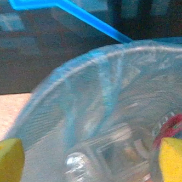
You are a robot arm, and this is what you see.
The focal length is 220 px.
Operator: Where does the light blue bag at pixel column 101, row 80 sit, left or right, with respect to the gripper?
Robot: Confirmed: right.
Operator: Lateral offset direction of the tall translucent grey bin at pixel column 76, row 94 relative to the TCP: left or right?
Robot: Left!
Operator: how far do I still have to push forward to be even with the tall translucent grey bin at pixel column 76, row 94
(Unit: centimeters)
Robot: Roughly 9.7 cm.
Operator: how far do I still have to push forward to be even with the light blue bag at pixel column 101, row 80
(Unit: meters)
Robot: 0.108 m or so.
